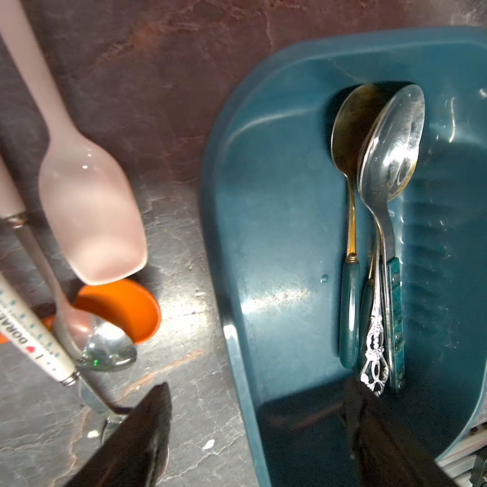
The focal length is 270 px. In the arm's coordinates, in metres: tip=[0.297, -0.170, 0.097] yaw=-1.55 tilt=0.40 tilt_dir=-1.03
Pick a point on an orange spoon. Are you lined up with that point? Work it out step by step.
Orange spoon: pixel (121, 307)
Spot straight below the gripper: (244, 361)
Gap right in the image ~ -0.051 m
Gap up in the image ~ 0.004 m
Image right, in the arm's axes = (cos(yaw), sin(yaw)) = (cos(-1.55), sin(-1.55)) = (0.021, -1.000)
Image up, in the arm's axes = (-sin(yaw), cos(yaw)) = (1.000, 0.021)
Move = gap right * image right + gap up * image up = -0.051 * (0.021, -1.000) + 0.004 * (1.000, 0.021) = (0.003, 0.051) m
New position = tip + move = (0.297, -0.170) + (0.003, 0.051) = (0.300, -0.119) m
Distance to move = sqrt(0.003**2 + 0.051**2) = 0.051 m
Lined up (within 0.02 m)? 0.051 >= 0.02, so no
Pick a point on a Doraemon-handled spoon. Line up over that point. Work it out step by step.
Doraemon-handled spoon: pixel (11, 311)
Spot straight below the gripper: (244, 361)
Gap right in the image ~ -0.092 m
Gap up in the image ~ 0.015 m
Image right, in the arm's axes = (cos(yaw), sin(yaw)) = (cos(-1.55), sin(-1.55)) = (0.021, -1.000)
Image up, in the arm's axes = (-sin(yaw), cos(yaw)) = (1.000, 0.021)
Move = gap right * image right + gap up * image up = -0.092 * (0.021, -1.000) + 0.015 * (1.000, 0.021) = (0.013, 0.092) m
New position = tip + move = (0.297, -0.170) + (0.013, 0.092) = (0.310, -0.078) m
Distance to move = sqrt(0.013**2 + 0.092**2) = 0.093 m
Already lined up (within 0.02 m)? 0.093 >= 0.02, so no
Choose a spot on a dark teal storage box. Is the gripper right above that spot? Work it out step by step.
Dark teal storage box: pixel (277, 219)
Spot straight below the gripper: (244, 361)
Gap right in the image ~ 0.042 m
Gap up in the image ~ 0.040 m
Image right, in the arm's axes = (cos(yaw), sin(yaw)) = (cos(-1.55), sin(-1.55)) = (0.021, -1.000)
Image up, in the arm's axes = (-sin(yaw), cos(yaw)) = (1.000, 0.021)
Move = gap right * image right + gap up * image up = 0.042 * (0.021, -1.000) + 0.040 * (1.000, 0.021) = (0.041, -0.041) m
New position = tip + move = (0.297, -0.170) + (0.041, -0.041) = (0.338, -0.211) m
Distance to move = sqrt(0.041**2 + (-0.041)**2) = 0.058 m
Lined up (within 0.02 m)? 0.058 >= 0.02, so no
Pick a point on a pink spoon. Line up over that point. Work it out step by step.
Pink spoon: pixel (91, 211)
Spot straight below the gripper: (244, 361)
Gap right in the image ~ -0.057 m
Gap up in the image ~ 0.053 m
Image right, in the arm's axes = (cos(yaw), sin(yaw)) = (cos(-1.55), sin(-1.55)) = (0.021, -1.000)
Image up, in the arm's axes = (-sin(yaw), cos(yaw)) = (1.000, 0.021)
Move = gap right * image right + gap up * image up = -0.057 * (0.021, -1.000) + 0.053 * (1.000, 0.021) = (0.052, 0.058) m
New position = tip + move = (0.297, -0.170) + (0.052, 0.058) = (0.349, -0.112) m
Distance to move = sqrt(0.052**2 + 0.058**2) = 0.078 m
Already lined up (within 0.02 m)? 0.078 >= 0.02, so no
